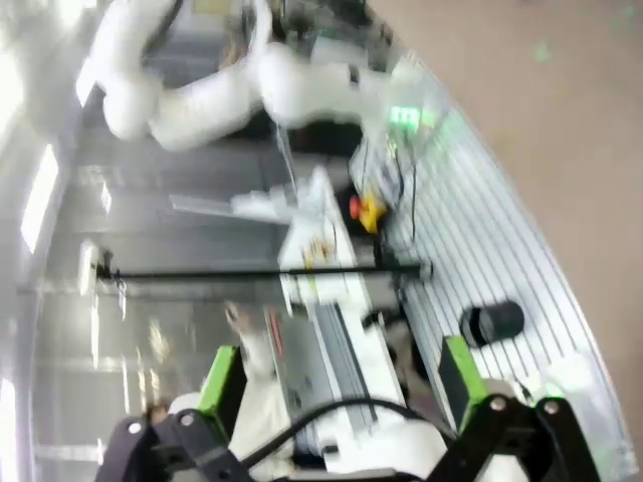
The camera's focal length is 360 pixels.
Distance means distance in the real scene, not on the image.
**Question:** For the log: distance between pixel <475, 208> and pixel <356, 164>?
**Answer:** approximately 52.2 centimetres

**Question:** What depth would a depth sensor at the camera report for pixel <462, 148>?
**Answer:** approximately 72.5 centimetres

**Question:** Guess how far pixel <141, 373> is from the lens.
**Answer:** approximately 241.4 centimetres

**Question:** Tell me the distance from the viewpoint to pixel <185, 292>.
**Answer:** approximately 299.1 centimetres

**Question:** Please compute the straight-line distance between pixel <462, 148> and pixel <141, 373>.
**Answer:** approximately 266.3 centimetres

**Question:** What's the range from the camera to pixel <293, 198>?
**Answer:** approximately 120.4 centimetres

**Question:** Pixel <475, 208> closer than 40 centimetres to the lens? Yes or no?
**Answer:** no

